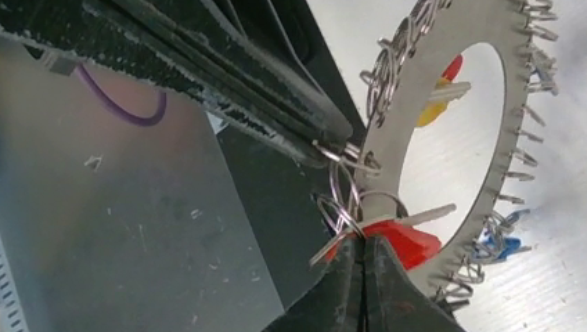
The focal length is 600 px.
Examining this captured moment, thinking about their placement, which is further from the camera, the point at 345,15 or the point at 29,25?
the point at 345,15

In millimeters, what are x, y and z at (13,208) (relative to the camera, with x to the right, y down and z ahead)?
(-300, 46, 689)

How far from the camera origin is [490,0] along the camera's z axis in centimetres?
18.5

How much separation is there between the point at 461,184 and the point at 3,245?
539 millimetres

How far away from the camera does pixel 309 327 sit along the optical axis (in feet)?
0.287

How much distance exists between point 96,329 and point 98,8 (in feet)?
1.718

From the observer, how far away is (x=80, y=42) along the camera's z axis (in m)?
0.144

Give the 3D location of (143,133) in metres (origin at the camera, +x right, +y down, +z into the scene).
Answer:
(-0.133, -0.029, 0.563)

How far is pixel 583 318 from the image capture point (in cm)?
32.9

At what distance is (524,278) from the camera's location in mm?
352

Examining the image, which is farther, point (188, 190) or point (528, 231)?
point (188, 190)

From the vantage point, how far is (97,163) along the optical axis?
0.602m

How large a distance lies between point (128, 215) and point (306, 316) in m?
0.508

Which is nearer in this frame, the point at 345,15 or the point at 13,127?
the point at 345,15

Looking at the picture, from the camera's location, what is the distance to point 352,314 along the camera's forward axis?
3.77 inches

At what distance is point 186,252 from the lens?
53.0cm

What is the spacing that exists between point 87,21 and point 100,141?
478 millimetres
